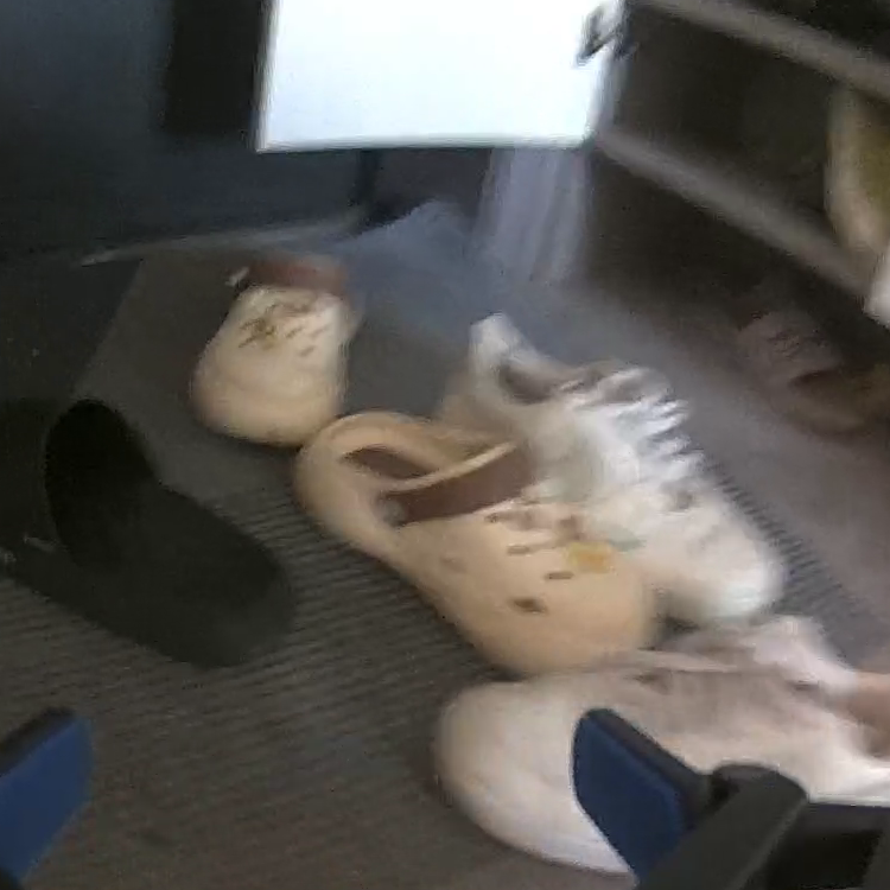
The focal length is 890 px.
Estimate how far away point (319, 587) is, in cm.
53.1
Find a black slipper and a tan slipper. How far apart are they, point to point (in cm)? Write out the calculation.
Black slipper: pixel (49, 494), depth ~ 52.0 cm
Tan slipper: pixel (445, 504), depth ~ 49.7 cm
Difference across the image ~ 23.5 cm
Depth difference = 52.0 - 49.7 = 2.3 cm
Straight-line distance = sqrt(difference across the image**2 + depth difference**2) = sqrt(23.5**2 + 2.3**2) = 23.6 cm
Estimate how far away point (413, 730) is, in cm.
45.7
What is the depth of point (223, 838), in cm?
39.4
